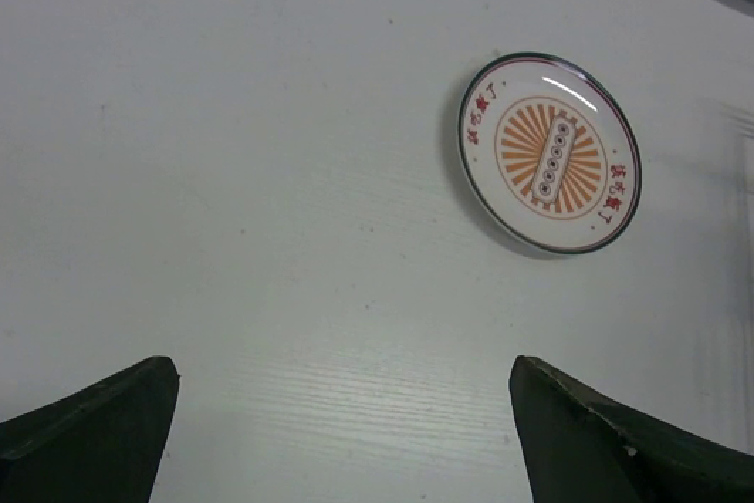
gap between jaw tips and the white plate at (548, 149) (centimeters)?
37.3
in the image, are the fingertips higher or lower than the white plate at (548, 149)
lower
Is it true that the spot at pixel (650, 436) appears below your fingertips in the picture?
yes
